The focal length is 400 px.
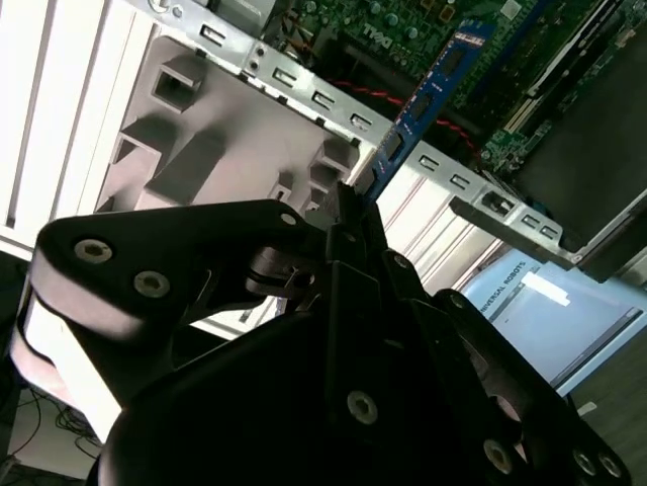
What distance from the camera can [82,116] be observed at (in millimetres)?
374

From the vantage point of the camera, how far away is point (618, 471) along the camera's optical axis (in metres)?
0.082

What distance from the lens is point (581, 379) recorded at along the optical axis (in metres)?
0.512

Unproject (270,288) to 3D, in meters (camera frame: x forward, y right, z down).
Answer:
(0.109, -0.014, 0.013)

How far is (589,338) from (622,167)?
0.297m

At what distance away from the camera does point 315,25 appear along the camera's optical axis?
0.320 m

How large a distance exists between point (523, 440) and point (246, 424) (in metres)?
0.068

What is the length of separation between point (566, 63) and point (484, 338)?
25.3 centimetres

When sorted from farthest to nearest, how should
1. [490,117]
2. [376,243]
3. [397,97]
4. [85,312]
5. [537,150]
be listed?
[537,150] → [490,117] → [397,97] → [376,243] → [85,312]

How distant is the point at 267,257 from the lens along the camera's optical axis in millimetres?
106

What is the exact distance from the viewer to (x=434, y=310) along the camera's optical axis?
100 millimetres

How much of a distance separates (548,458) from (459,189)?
0.535ft

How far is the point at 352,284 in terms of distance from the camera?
3.75 inches

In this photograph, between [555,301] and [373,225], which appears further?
[555,301]

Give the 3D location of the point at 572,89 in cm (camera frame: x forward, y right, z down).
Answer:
(34.6, 21.9, -13.2)

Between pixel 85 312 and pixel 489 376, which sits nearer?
pixel 85 312

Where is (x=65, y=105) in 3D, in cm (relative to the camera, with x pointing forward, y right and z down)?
(36.9, -23.9, -12.5)

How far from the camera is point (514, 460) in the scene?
0.224 ft

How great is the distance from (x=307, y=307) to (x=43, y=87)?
0.391 metres

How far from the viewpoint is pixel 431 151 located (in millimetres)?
213

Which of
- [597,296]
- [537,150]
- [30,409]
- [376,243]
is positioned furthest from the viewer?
[30,409]

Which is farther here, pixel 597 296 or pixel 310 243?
pixel 597 296

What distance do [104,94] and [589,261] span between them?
0.413 metres
